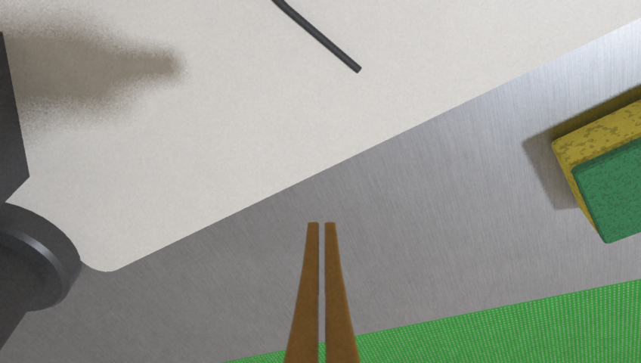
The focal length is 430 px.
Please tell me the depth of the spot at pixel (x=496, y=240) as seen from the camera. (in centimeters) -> Maybe 27.9 cm.
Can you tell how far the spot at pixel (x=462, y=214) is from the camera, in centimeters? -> About 26.8 cm from the camera.
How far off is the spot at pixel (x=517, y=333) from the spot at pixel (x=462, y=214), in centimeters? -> I get 145.6 cm.
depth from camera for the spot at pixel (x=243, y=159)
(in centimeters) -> That's 24.8 cm.
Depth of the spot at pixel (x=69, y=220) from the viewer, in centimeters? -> The spot at pixel (x=69, y=220) sits about 28.1 cm away.
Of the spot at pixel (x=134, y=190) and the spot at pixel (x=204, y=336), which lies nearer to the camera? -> I'd say the spot at pixel (x=134, y=190).
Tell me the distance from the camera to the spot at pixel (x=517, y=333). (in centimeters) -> Estimated at 149.5 cm.
